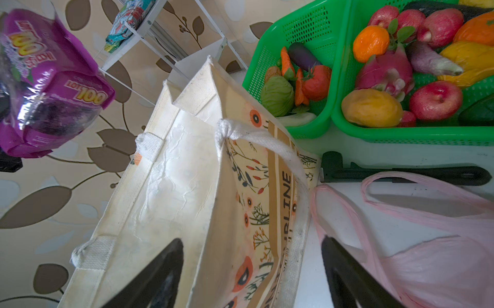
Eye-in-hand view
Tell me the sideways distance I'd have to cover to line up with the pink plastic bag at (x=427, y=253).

From here, 25 centimeters right.

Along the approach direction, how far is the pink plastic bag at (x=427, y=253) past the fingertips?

9 centimeters from the fingertips.

